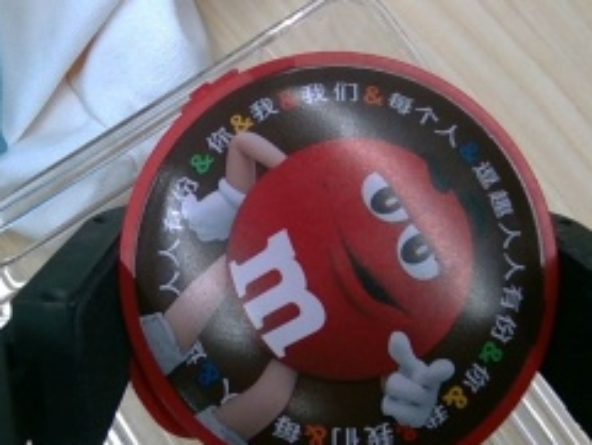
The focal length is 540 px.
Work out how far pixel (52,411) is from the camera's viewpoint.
6.5 cm.
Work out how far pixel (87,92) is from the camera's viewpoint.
17.0 cm.
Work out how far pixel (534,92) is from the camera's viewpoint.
21.6 cm.
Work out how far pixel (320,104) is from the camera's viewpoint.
7.0 cm.
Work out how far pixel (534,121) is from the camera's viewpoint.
21.4 cm.
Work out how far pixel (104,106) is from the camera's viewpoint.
17.0 cm.
